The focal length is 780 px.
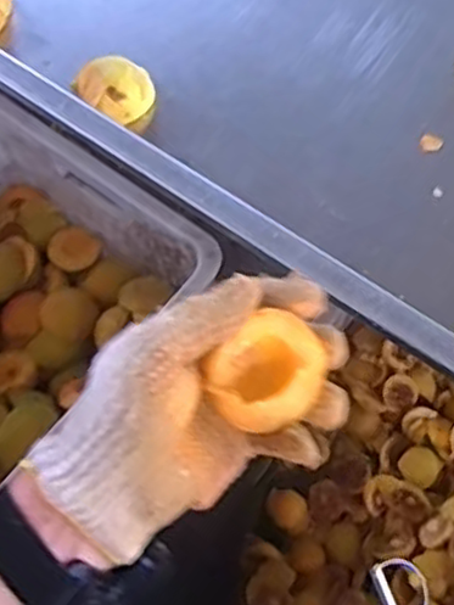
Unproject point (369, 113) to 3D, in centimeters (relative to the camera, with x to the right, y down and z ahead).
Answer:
(11.3, -15.0, 59.6)

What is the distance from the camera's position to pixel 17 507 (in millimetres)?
360

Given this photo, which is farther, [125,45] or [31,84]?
[125,45]

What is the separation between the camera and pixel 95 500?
14.13 inches

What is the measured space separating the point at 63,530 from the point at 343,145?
0.35m

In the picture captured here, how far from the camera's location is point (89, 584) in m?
0.37

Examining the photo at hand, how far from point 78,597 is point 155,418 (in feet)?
0.27

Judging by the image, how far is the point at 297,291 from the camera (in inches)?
16.05

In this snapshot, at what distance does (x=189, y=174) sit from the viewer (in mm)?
530

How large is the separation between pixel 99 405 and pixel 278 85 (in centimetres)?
34.6

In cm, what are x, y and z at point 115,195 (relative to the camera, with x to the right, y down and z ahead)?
(-10.5, -10.3, 75.0)

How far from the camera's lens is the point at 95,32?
2.176 ft

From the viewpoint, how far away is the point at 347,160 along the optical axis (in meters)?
0.58

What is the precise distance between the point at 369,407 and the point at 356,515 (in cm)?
8.4

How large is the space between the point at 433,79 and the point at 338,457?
1.036 feet

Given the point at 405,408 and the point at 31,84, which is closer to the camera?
the point at 31,84

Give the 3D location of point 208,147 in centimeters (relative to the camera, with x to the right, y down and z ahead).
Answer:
(-1.4, -12.0, 59.8)

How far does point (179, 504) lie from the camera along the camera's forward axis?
1.255ft

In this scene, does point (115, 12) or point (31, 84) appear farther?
point (115, 12)

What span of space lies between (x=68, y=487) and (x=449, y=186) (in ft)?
1.14

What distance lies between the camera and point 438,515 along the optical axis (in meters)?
0.60
